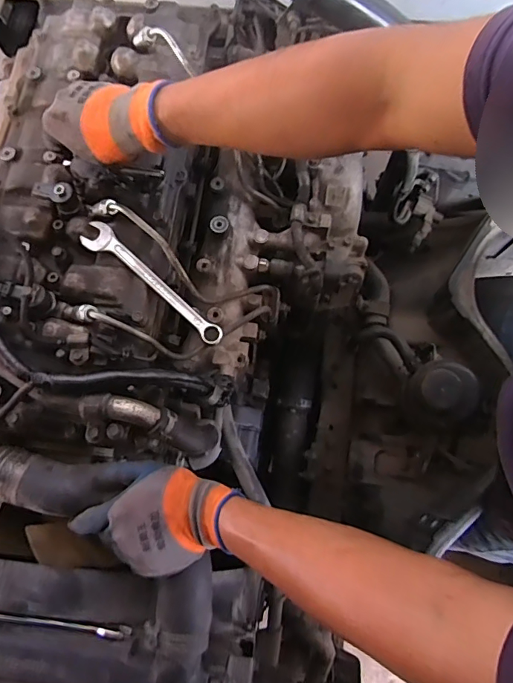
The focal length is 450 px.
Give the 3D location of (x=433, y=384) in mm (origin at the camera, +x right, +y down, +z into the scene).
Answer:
(225, 54, 575)

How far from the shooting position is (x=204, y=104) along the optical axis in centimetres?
38.2

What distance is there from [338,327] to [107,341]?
44.8 centimetres

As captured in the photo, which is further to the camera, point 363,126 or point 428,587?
point 363,126

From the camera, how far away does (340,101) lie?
1.092 feet

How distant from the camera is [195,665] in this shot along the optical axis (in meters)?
0.451

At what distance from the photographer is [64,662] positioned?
46.0 cm

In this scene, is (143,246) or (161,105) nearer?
(161,105)

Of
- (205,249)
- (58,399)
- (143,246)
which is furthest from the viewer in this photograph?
(205,249)

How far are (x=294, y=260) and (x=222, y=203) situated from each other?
0.123 metres

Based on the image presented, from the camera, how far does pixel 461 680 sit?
0.255 m

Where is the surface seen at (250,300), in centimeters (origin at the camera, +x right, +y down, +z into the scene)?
(-0.7, -5.2, 56.9)

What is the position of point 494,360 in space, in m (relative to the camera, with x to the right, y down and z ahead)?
(0.338, 0.027, 0.644)

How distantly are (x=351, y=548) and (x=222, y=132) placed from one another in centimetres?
35.9

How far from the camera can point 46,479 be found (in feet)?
1.599

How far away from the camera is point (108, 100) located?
0.419 m

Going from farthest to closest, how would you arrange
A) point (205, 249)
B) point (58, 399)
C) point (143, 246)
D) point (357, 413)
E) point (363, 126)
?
point (357, 413) > point (205, 249) > point (143, 246) > point (58, 399) > point (363, 126)

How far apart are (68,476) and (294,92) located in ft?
1.418

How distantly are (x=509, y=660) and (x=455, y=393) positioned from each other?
14.01 inches

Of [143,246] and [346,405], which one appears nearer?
[143,246]

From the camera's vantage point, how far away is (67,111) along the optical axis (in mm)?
430

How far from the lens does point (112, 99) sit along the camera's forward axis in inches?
16.48

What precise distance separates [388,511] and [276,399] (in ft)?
0.821
